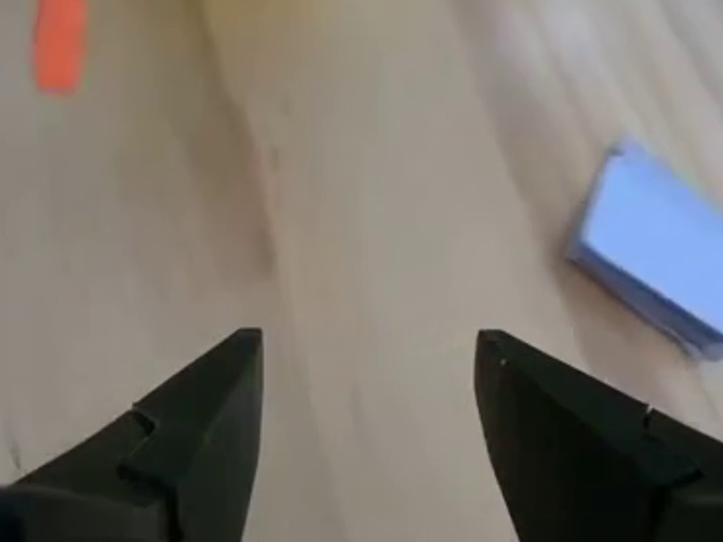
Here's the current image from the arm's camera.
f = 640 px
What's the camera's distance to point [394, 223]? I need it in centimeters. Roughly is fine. 24
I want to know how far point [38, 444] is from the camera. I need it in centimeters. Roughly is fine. 17
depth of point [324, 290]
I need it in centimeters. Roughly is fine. 22
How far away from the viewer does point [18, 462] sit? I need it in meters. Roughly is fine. 0.17
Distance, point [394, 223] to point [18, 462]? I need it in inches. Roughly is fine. 6
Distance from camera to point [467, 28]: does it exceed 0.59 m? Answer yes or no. no
